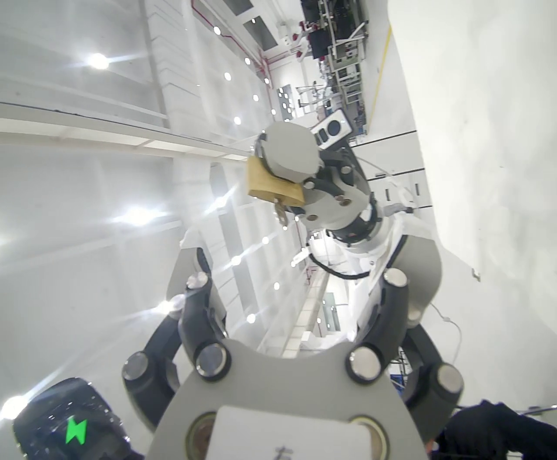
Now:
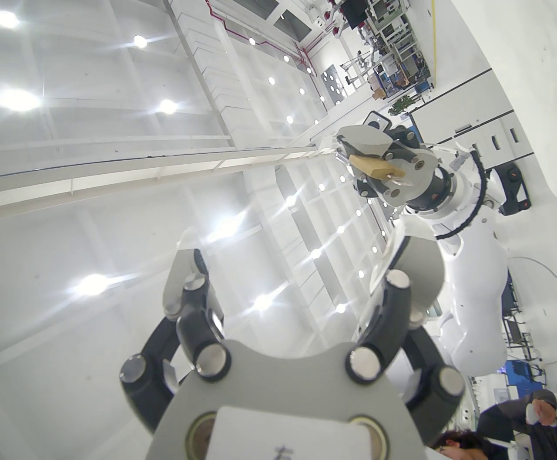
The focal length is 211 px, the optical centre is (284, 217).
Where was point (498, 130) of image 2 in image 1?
[406, 183]
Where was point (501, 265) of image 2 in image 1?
hidden
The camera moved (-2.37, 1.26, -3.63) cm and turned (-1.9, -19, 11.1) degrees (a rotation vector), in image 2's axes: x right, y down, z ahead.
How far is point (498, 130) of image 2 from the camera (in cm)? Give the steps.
Same point in image 1: (406, 183)
Lens distortion: too large to triangulate
Depth: about 179.5 cm
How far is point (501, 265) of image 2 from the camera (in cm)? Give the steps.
Same point in image 1: hidden, so can't triangulate
Depth: about 33.1 cm
